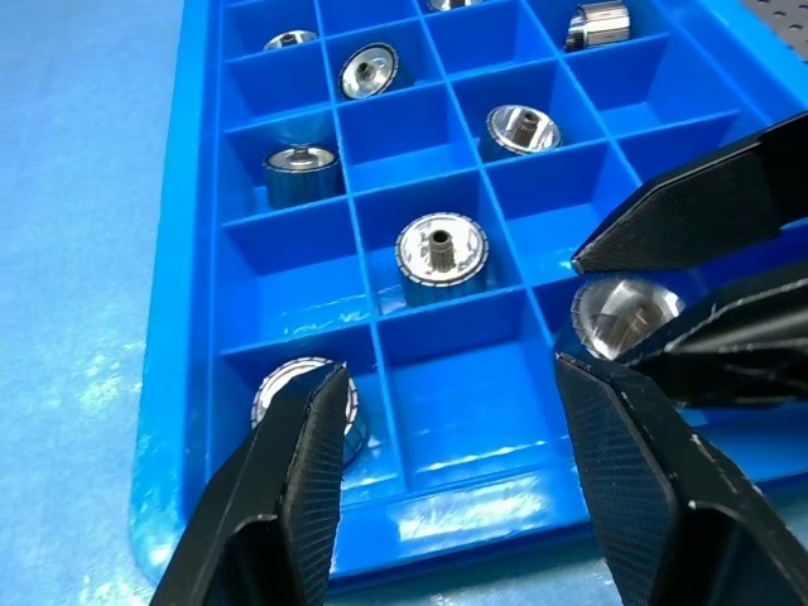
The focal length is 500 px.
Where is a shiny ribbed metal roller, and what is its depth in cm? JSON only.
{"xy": [442, 249], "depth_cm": 17.8}
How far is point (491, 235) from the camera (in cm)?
19.0
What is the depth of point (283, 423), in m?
0.077
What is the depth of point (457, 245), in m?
0.183
